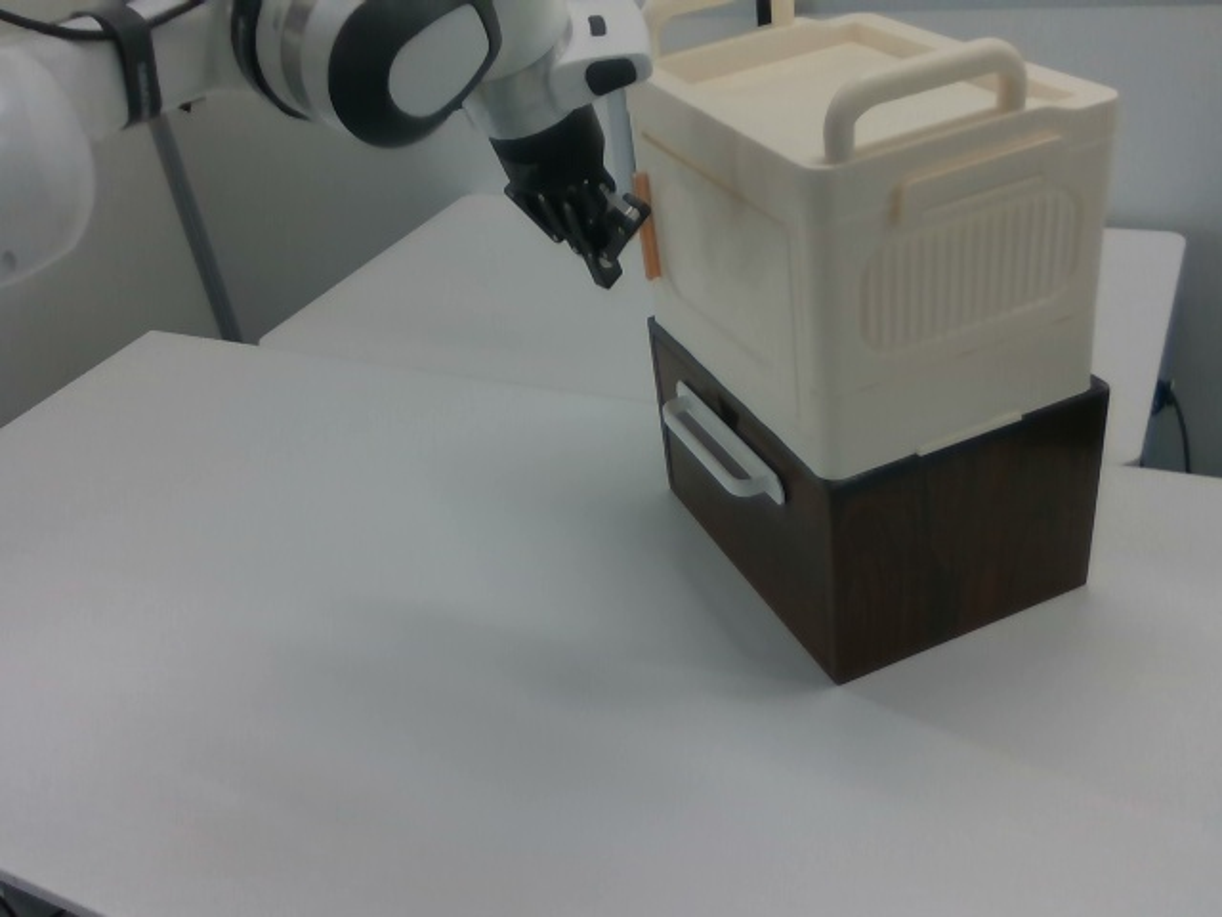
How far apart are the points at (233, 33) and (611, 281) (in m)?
0.334
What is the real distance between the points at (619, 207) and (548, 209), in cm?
5.9
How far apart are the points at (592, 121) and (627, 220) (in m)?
0.072
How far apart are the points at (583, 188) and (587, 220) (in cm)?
3.7
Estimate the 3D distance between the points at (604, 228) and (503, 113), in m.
0.159
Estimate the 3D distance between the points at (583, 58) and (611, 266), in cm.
19.9
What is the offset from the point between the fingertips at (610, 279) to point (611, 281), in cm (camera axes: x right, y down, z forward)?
0.2, 0.4, -1.5
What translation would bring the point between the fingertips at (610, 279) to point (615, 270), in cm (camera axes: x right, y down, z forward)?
0.4, -0.4, -2.1
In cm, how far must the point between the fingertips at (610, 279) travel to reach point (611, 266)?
2.7
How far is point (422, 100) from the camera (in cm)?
65.2
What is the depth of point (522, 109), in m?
0.734
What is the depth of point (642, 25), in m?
0.745
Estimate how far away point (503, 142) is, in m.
0.775
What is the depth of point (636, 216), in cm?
81.8
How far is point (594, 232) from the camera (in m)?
0.858
